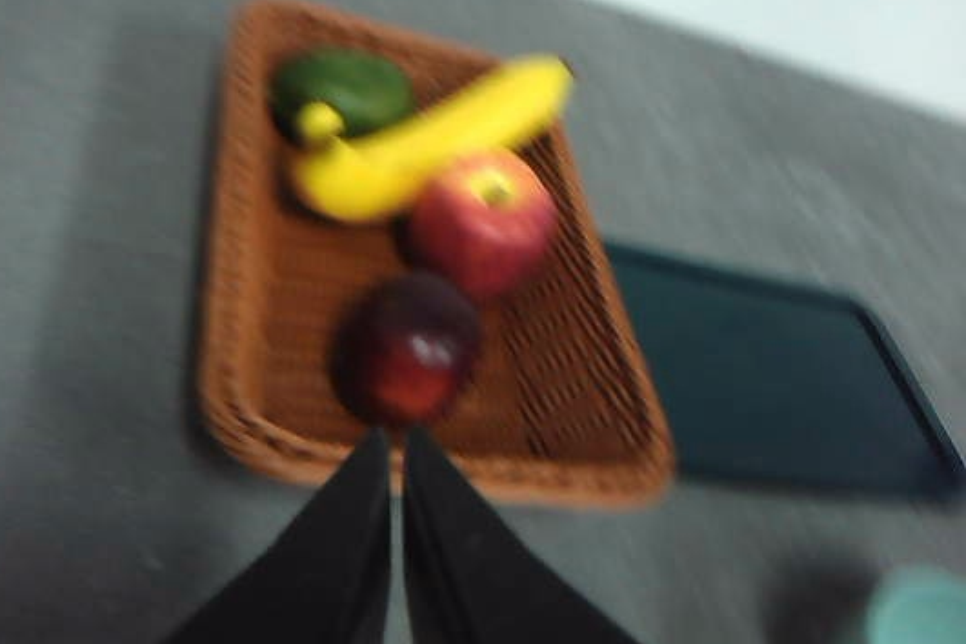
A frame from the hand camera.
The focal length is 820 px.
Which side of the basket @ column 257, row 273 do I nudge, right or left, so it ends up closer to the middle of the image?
left

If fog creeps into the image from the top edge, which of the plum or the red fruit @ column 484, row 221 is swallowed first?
the red fruit

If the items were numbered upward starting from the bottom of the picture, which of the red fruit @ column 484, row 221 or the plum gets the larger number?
the red fruit

